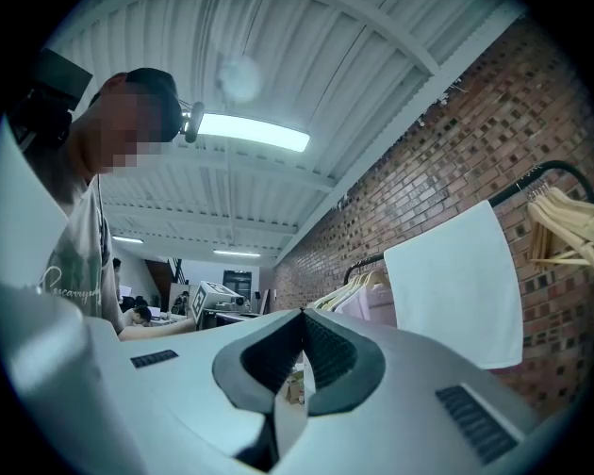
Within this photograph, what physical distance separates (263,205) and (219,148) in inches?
48.13

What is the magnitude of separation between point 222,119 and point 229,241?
3.411 metres

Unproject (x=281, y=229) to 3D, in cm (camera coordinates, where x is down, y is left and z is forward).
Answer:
(-17.5, 34.1, 308.6)

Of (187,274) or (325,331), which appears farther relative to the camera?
(187,274)

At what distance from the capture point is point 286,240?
3.777 m

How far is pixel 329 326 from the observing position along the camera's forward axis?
78 mm

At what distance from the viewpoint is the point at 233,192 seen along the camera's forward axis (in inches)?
82.81

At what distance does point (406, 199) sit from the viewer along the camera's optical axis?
2.691 feet

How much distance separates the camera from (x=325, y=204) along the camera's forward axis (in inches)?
75.93

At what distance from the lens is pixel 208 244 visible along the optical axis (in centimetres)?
366.9

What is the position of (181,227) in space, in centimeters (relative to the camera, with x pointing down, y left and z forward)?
(-24.5, 281.6, 292.2)

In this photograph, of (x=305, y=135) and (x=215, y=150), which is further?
(x=215, y=150)

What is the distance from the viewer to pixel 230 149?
1412 millimetres

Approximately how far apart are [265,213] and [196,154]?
1576 millimetres

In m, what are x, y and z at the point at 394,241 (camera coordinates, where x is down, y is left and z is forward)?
(0.030, -0.702, 0.896)

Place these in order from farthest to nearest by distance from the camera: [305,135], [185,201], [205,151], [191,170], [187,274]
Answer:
[187,274]
[185,201]
[191,170]
[205,151]
[305,135]

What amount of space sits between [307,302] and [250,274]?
11.832 ft

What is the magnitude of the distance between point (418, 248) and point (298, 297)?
2.365 metres

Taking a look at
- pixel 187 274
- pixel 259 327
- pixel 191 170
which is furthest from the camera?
pixel 187 274

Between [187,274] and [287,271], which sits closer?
[287,271]

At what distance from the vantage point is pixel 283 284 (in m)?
3.494

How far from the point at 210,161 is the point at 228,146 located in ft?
0.856

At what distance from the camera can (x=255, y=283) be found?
5.127 meters
